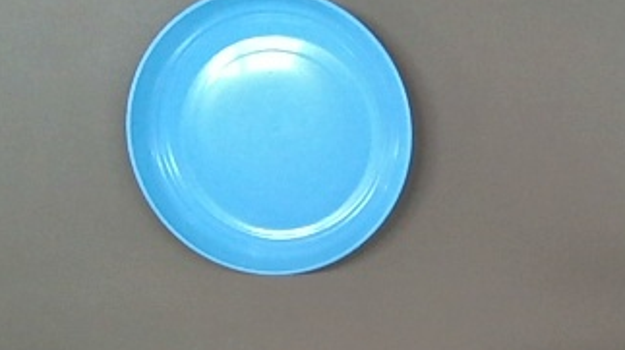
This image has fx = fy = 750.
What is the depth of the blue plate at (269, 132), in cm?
51.7
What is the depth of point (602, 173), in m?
0.533
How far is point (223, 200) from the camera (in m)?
0.539
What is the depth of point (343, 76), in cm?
51.8
